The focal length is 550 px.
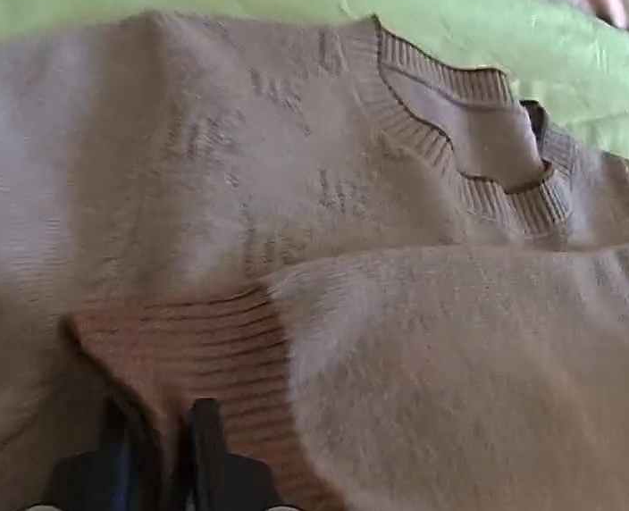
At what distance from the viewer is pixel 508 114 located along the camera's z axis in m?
0.304

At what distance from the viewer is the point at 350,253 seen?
0.198 meters

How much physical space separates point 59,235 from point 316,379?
0.283 feet

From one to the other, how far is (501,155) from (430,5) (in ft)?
0.444

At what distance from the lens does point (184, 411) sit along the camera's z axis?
0.121m

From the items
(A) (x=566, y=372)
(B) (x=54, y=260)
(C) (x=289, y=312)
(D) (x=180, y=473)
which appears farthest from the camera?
(A) (x=566, y=372)

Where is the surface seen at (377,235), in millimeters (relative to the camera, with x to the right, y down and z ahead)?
(25, -8, 215)

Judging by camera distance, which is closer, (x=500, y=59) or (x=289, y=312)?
(x=289, y=312)

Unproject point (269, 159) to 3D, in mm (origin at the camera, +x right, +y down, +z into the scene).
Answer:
(-16, -34, 197)

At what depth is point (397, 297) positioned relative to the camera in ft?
0.640

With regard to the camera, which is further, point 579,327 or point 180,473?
point 579,327

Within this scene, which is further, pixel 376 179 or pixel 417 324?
pixel 376 179

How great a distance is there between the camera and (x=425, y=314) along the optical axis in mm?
199

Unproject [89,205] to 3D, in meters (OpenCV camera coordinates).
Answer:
(-0.068, -0.016, 0.159)

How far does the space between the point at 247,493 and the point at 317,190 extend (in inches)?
5.34

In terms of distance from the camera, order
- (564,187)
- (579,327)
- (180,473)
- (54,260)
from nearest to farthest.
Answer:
(180,473), (54,260), (579,327), (564,187)

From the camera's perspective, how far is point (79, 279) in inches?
5.59

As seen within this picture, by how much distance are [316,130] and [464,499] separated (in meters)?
0.149

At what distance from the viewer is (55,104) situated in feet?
0.570

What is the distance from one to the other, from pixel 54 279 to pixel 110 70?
0.095 m

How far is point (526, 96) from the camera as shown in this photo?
1.167ft

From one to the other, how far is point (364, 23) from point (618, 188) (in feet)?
0.674

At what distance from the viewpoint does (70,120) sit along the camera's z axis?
174 mm
